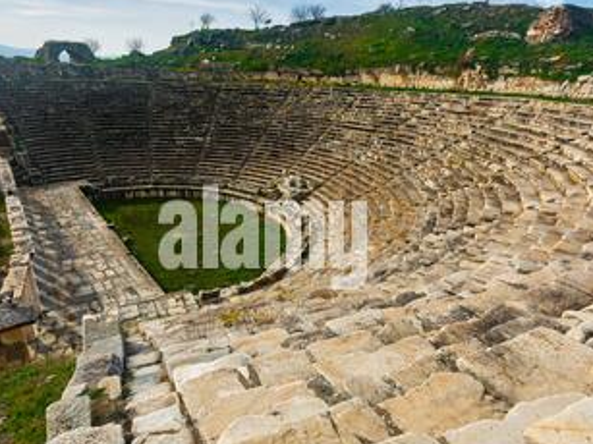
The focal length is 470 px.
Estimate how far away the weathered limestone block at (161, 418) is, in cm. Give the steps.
Edge pixels: (131, 432), (183, 416)
Physical span: about 37.0 cm
Span in the image = sqrt((183 - 131)^2 + (432 - 416)^2) = 54 px
Depth = focal length * physical span / span in the image = 470 * 37.0 / 54 = 322.0 cm
